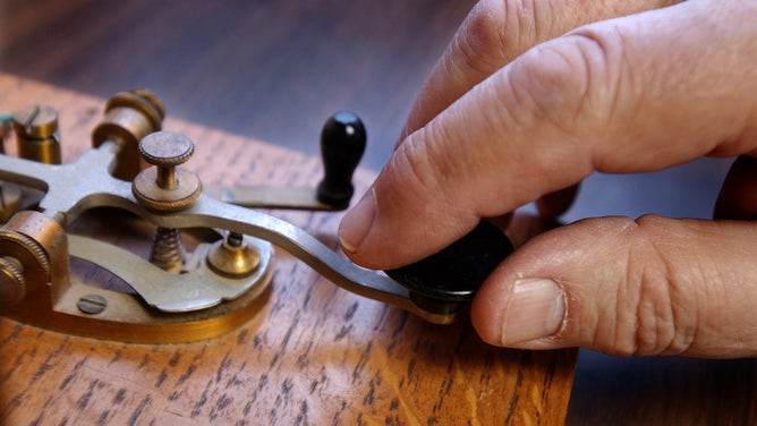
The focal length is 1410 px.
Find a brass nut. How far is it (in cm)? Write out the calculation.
Location: (167, 196)
Endpoints: (132, 190), (201, 192)
Span in pixels = √((201 - 132)² + (192 - 190)²) = 69 px
Real span ≈ 1.2 cm
Distance = focal length × real span / span in pixels = 1410 × 1.2 / 69 = 24.5 cm
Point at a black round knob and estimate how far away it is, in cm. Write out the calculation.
Location: (454, 270)
Endpoints: (410, 297), (508, 238)
Span in pixels = √((508 - 410)² + (297 - 238)²) = 114 px
Real span ≈ 1.9 cm
Distance = focal length × real span / span in pixels = 1410 × 1.9 / 114 = 23.5 cm
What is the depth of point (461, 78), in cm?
25.3
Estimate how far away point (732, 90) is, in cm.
21.6
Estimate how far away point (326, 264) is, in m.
0.245
